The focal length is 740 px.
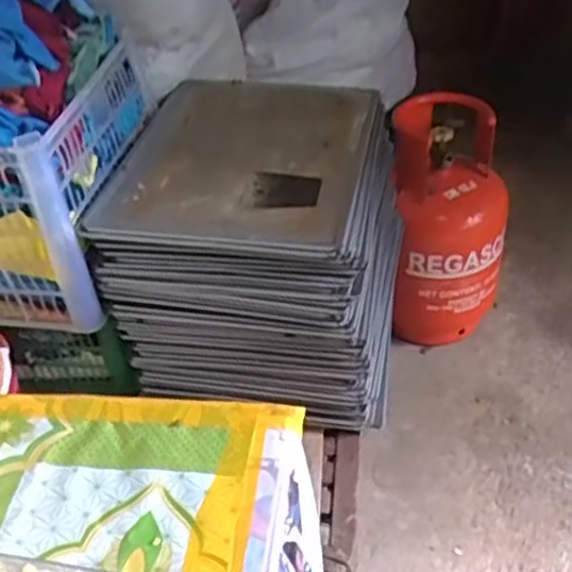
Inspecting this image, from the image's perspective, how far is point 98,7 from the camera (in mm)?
1054

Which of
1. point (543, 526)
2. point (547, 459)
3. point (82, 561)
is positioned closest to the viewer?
point (82, 561)

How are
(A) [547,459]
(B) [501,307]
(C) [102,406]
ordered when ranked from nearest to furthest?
(C) [102,406] → (A) [547,459] → (B) [501,307]

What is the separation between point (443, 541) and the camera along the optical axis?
1384 millimetres

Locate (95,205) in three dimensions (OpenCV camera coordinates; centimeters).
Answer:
(-24.3, -10.2, 94.8)

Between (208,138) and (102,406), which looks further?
(208,138)

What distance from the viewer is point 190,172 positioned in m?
1.001

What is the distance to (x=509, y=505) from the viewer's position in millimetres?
1432

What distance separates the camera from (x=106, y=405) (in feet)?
2.181

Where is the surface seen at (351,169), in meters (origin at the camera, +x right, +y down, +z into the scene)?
(0.089, -0.158, 1.005)

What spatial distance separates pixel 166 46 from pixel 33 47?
0.286m

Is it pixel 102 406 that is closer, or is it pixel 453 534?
pixel 102 406

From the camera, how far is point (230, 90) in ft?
3.759

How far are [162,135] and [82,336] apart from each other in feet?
1.020

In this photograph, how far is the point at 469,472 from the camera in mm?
1508

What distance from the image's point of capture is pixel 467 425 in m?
1.591

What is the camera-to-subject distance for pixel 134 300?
94.2cm

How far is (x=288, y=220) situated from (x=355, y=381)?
0.234m

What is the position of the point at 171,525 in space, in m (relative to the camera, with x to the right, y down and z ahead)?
(-0.089, 0.188, 0.572)

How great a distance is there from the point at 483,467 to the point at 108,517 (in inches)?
43.37

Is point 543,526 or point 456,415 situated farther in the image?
point 456,415

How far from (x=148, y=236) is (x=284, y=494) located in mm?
426

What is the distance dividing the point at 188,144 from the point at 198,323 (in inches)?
11.32
